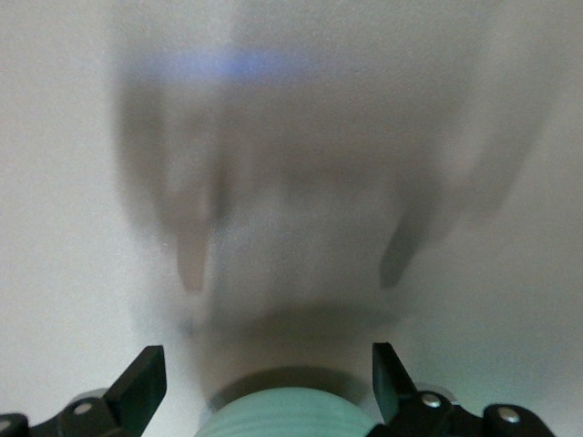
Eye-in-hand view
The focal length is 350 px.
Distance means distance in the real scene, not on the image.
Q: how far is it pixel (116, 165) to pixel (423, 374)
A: approximately 198 mm
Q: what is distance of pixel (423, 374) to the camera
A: approximately 208 mm
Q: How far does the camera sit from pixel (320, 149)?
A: approximately 135 mm
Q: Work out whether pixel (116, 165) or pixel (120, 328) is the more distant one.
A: pixel (120, 328)
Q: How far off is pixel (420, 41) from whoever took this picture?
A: approximately 117 mm
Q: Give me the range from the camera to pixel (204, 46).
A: approximately 115 mm
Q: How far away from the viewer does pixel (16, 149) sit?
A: approximately 130 mm
